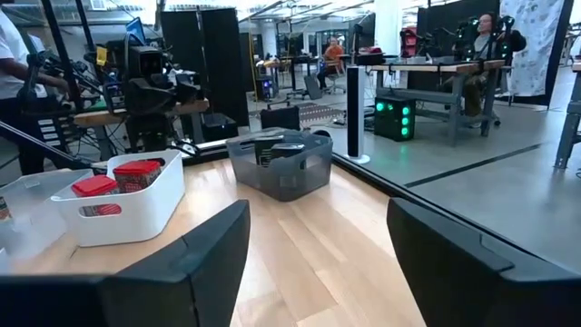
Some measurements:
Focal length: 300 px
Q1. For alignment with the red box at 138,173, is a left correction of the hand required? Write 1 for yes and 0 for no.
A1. 1

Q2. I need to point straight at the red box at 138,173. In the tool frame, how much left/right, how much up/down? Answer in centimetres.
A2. 25.4 cm to the left and 12.6 cm down

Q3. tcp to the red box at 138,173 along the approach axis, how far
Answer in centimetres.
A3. approximately 34.2 cm

